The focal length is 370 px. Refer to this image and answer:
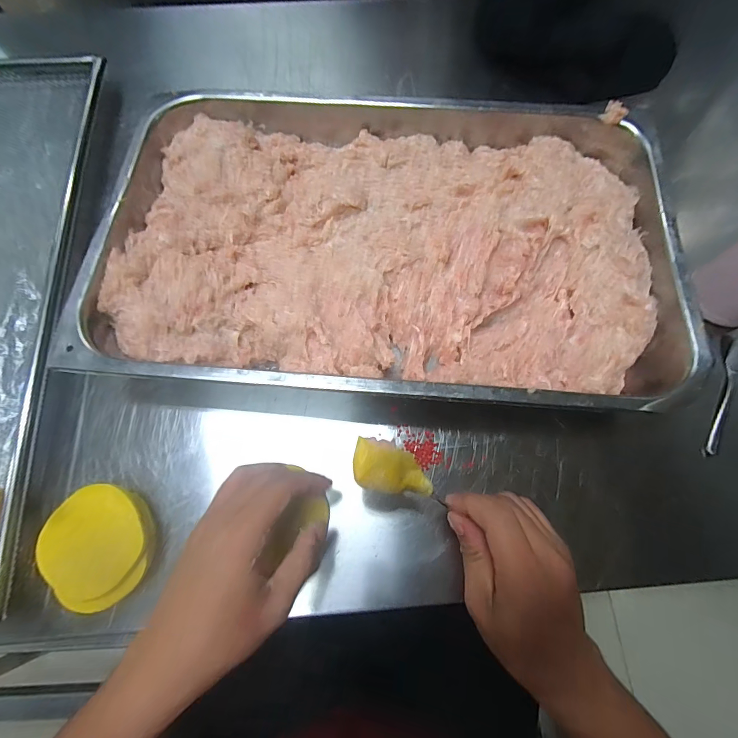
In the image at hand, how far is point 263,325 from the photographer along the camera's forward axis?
1.078ft

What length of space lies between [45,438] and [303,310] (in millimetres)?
263

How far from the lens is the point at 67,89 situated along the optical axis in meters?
0.468

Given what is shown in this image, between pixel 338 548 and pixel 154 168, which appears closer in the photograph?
pixel 338 548

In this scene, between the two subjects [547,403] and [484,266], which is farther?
[484,266]

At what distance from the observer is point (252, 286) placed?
34.6 cm

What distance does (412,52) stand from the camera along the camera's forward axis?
1.720 feet

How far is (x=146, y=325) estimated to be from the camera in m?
0.308

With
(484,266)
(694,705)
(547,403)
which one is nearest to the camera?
(547,403)

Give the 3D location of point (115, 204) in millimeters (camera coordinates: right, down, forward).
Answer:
(-240, -156, 348)

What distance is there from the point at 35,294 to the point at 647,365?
596 millimetres

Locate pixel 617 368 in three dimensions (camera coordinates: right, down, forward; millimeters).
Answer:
(216, -1, 319)

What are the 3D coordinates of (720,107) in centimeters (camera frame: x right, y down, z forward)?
(122.3, -90.9, 127.8)

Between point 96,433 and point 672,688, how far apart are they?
2311mm

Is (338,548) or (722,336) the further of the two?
(722,336)

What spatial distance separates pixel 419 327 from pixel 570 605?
23.4 centimetres

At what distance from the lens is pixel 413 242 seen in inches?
14.30

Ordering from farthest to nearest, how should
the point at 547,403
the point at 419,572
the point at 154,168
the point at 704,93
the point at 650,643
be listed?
the point at 650,643 > the point at 704,93 > the point at 154,168 > the point at 419,572 > the point at 547,403

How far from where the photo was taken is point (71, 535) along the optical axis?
0.939ft

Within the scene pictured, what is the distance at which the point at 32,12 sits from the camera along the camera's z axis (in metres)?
1.124

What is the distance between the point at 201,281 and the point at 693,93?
192.0 centimetres

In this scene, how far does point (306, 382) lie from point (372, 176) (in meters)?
0.236

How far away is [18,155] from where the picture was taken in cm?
43.9
